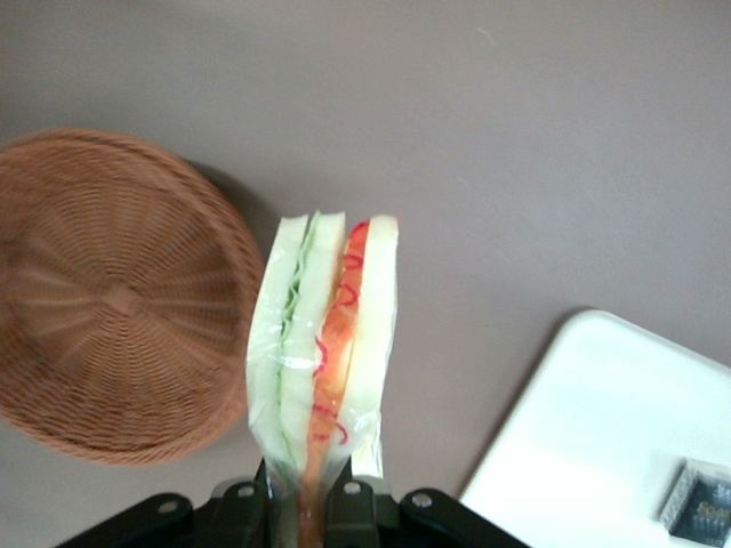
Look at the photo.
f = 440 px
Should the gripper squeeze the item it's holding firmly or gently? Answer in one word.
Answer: Gently
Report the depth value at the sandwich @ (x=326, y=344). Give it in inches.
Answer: 5.5
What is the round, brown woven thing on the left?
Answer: It is a wicker-style basket.
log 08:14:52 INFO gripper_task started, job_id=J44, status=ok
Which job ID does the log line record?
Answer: The log line records job ID J44.
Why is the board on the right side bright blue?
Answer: It's white, not blue.
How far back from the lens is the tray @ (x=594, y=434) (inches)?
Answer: 17.0
